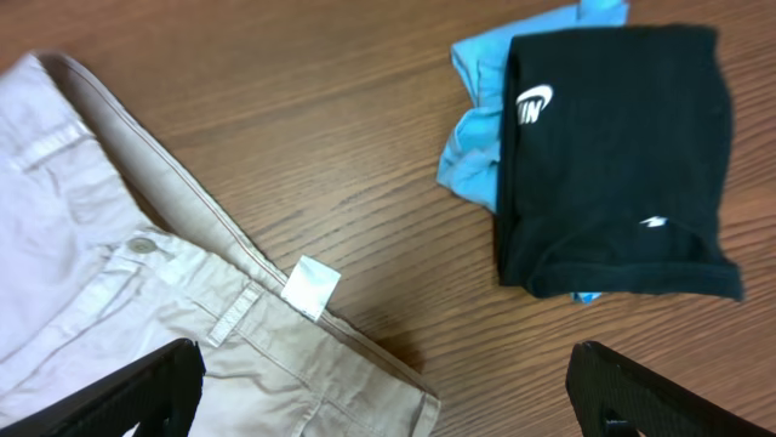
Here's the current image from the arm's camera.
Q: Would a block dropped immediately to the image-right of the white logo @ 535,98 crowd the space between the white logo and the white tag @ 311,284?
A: no
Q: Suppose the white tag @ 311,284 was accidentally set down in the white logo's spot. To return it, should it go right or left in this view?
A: left
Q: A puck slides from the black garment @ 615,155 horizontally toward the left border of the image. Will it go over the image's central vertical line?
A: yes
